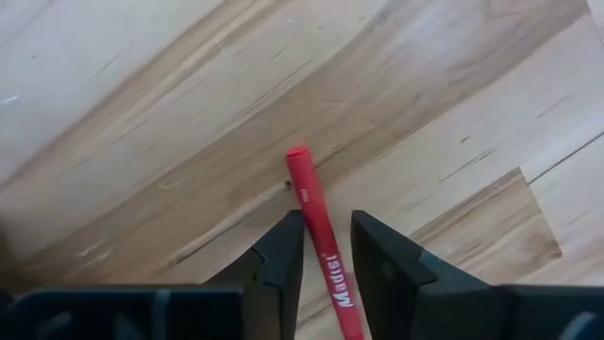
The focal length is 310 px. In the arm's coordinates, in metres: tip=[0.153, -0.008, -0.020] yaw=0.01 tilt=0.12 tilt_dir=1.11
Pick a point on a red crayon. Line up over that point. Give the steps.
Red crayon: pixel (307, 184)
Spot straight below the gripper: (332, 225)
Offset right in the image ≈ -0.010 m
Offset up in the image ≈ 0.019 m
Image right, in the arm's axes = (cos(yaw), sin(yaw)) = (cos(0.01), sin(0.01)) = (1.000, 0.010)
Image up, in the arm's axes = (-sin(yaw), cos(yaw)) = (-0.010, 1.000)
Move = offset right × image right + offset up × image up = -0.010 × (1.000, 0.010) + 0.019 × (-0.010, 1.000) = (-0.010, 0.019) m
New position = tip + move = (0.153, -0.008) + (-0.010, 0.019) = (0.143, 0.011) m
Length of the move = √((-0.010)² + 0.019²) = 0.021 m
Already lined up (within 0.02 m)? 0.021 ≥ 0.02, so no
